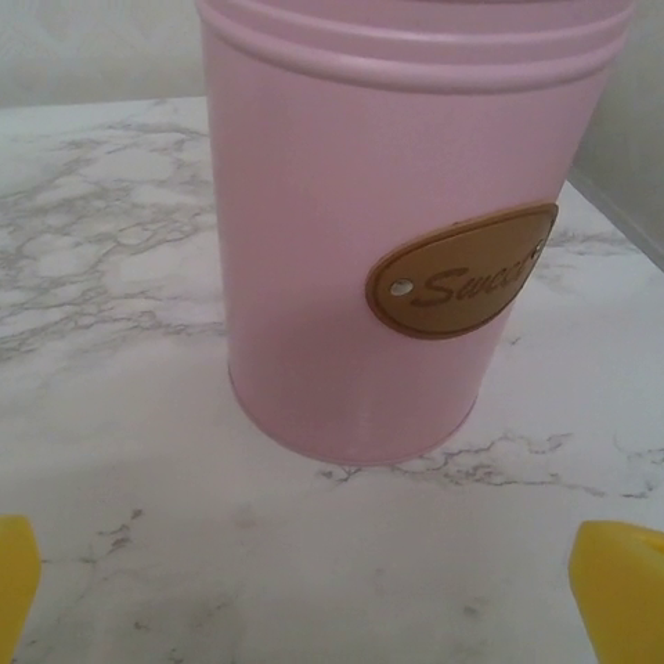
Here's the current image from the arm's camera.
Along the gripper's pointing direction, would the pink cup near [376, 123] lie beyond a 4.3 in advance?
No
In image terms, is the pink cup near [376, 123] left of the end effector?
No
